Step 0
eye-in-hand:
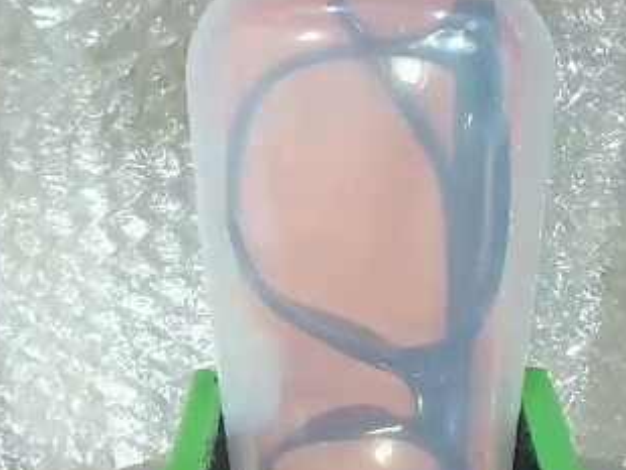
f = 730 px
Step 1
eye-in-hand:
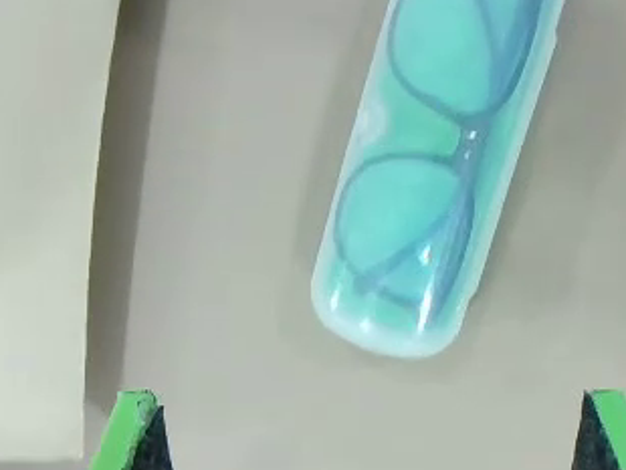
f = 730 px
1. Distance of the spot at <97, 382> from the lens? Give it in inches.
13.6 in from the camera.
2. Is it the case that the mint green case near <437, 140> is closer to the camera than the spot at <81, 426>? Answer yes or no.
yes
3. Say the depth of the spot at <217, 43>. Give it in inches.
11.6 in or so.
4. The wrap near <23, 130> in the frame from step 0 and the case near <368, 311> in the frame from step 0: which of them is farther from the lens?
I think the wrap.
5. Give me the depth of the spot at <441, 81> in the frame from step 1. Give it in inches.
Close to 9.9 in.
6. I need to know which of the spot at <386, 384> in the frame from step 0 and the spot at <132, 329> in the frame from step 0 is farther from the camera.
It's the spot at <132, 329> in the frame from step 0.
